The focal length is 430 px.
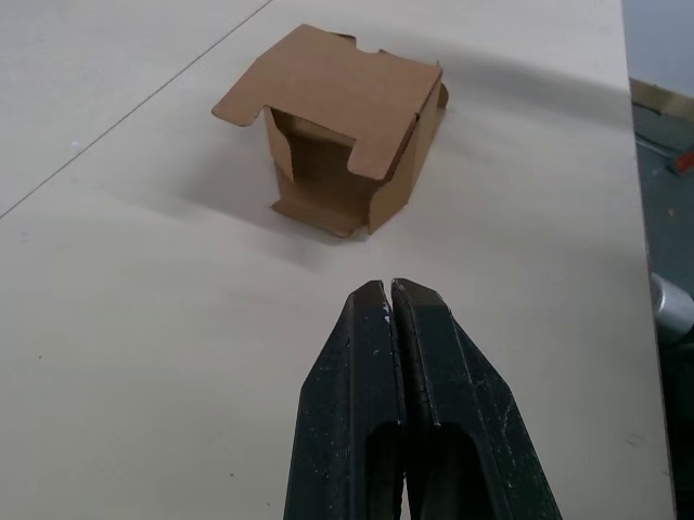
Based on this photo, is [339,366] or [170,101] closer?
[339,366]

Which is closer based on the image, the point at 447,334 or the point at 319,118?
the point at 447,334

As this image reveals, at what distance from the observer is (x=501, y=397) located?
0.208 ft

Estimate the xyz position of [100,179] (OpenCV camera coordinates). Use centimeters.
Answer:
(-15.5, -4.9, 26.7)

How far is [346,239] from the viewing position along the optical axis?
25.8 centimetres

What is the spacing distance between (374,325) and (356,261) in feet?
0.578

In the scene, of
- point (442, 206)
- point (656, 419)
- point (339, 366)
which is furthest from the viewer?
point (442, 206)

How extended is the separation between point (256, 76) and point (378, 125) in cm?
7.8

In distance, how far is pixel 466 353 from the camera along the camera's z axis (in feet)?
0.224

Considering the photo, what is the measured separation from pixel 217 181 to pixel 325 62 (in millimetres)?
101

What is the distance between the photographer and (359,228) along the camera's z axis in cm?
26.4

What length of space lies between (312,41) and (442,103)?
0.427 ft

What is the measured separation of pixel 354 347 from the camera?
6.8 cm

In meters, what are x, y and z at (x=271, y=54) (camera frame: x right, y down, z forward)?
(-0.046, -0.124, 0.261)

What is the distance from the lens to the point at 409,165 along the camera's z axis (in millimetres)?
260

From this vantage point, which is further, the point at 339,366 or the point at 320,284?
the point at 320,284

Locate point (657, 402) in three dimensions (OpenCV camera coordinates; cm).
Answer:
(15.6, 7.3, 21.2)

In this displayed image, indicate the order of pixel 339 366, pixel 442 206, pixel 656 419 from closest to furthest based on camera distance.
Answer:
pixel 339 366 < pixel 656 419 < pixel 442 206

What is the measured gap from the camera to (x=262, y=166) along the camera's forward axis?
11.40 inches

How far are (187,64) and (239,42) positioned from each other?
0.195ft

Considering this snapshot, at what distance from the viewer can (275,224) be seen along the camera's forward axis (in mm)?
259

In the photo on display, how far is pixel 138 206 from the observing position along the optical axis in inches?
10.05

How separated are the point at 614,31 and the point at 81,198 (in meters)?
0.612
